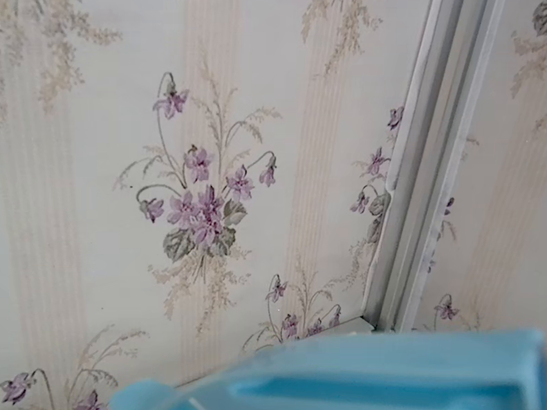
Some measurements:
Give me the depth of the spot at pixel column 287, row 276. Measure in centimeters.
41.7 cm

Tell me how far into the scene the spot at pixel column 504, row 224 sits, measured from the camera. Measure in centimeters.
42.0 cm

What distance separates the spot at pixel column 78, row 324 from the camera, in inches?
11.9 in

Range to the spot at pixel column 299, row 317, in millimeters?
442 mm

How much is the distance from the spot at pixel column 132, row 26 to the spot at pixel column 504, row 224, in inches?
13.2 in

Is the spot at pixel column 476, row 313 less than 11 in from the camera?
No

